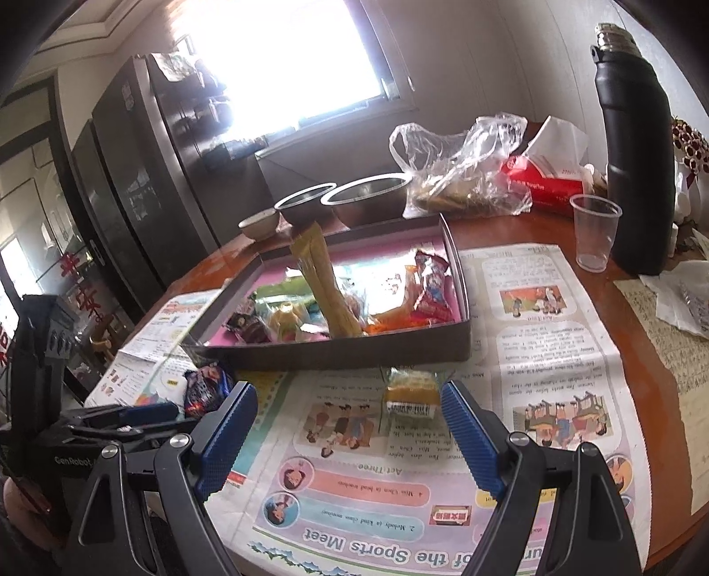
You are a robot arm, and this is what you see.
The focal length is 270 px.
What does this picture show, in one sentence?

Black gripper jaws with blue pads are held over a newspaper-covered table, in front of a small wrapped snack and a box of assorted packets.

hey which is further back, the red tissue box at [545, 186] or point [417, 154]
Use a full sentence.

In this photo, of the red tissue box at [545, 186] and point [417, 154], the more distant one is point [417, 154].

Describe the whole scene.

A wooden table partly covered with printed newspaper pages holds a dark shallow box full of wrapped snacks, with a few more wrapped items lying outside it. Bowls, a plastic bag, a red package, a clear plastic cup and a black flask stand around the box. Gripper fingers with blue pads reach in from the bottom, and a bright window and a dark fridge are in the background.

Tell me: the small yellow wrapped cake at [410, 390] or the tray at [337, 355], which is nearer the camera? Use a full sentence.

Of the small yellow wrapped cake at [410, 390] and the tray at [337, 355], the camera is closer to the small yellow wrapped cake.

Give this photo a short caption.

Gripper facing a box of snacks

